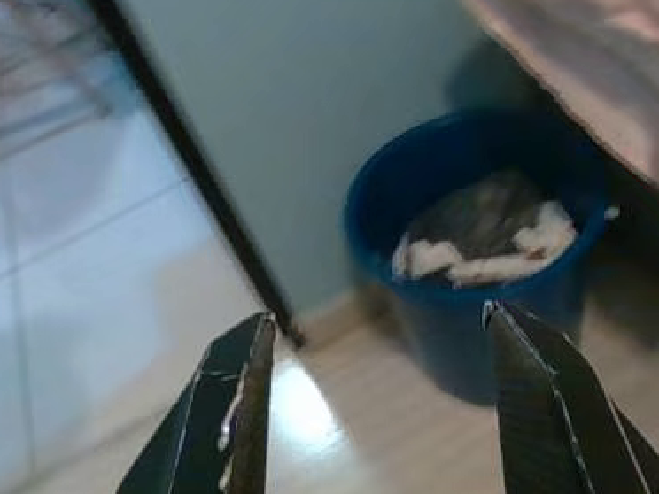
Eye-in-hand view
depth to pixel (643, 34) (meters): 0.556
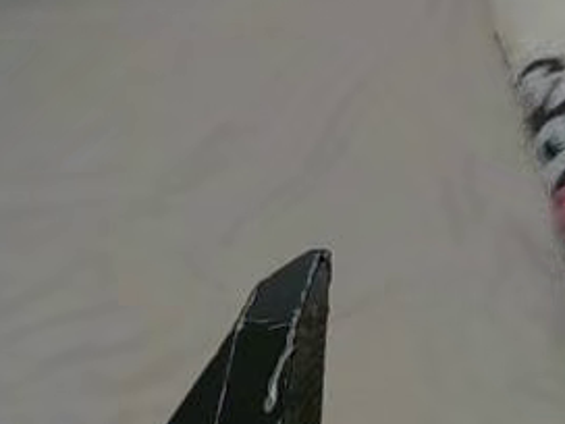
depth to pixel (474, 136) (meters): 0.628
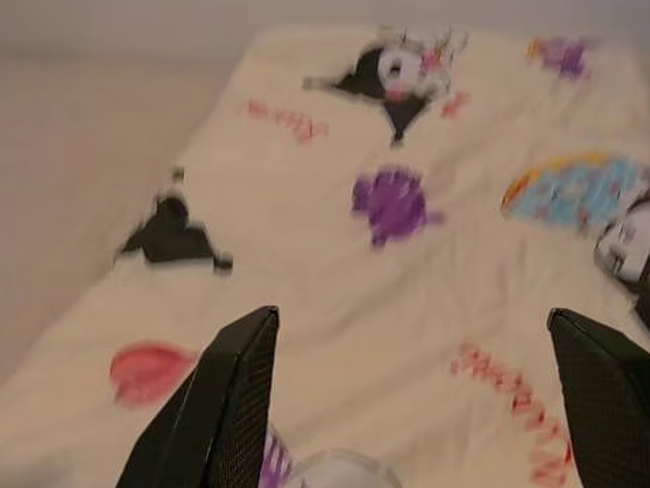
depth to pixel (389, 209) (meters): 0.582
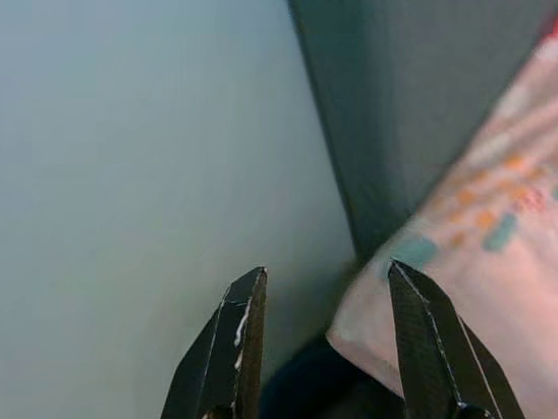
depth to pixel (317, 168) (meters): 0.413
